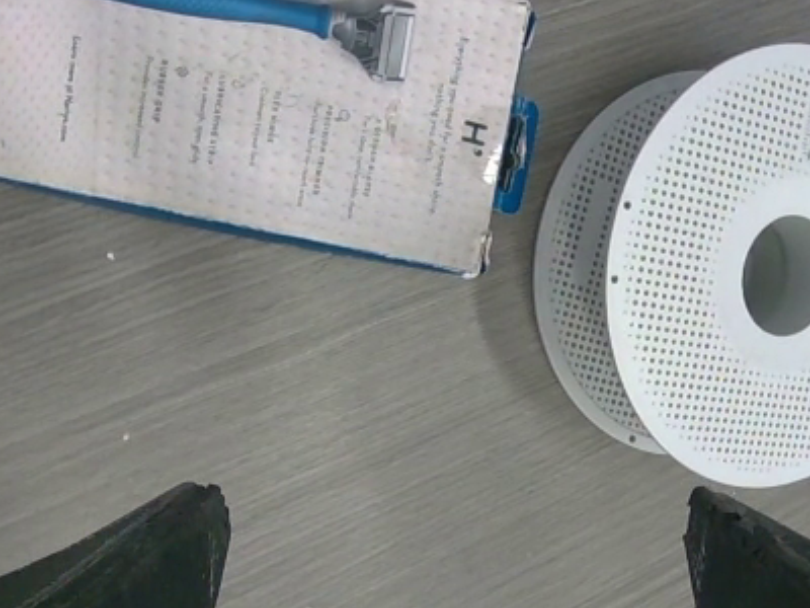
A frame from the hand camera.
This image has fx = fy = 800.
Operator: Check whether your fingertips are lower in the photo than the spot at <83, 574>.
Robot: No
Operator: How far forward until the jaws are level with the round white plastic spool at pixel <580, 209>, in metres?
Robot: About 0.234 metres
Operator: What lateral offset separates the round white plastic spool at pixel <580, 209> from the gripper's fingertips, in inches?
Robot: 2.3 inches right
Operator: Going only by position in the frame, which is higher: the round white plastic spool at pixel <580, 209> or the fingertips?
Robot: The round white plastic spool at pixel <580, 209>
